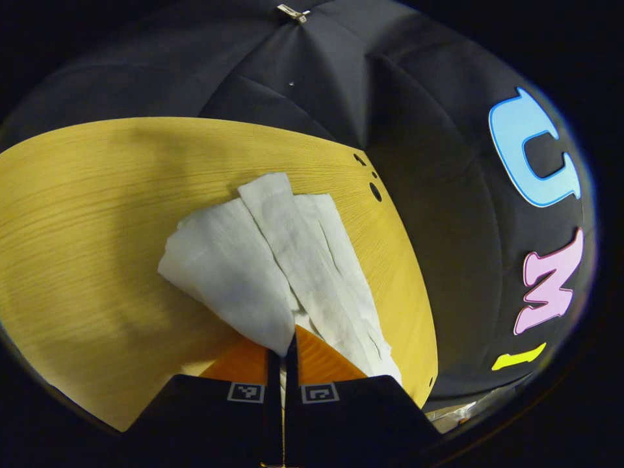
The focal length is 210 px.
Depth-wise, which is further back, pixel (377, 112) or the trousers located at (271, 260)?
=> pixel (377, 112)
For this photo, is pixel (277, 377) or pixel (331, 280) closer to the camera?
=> pixel (277, 377)
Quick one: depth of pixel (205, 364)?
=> 0.082 m
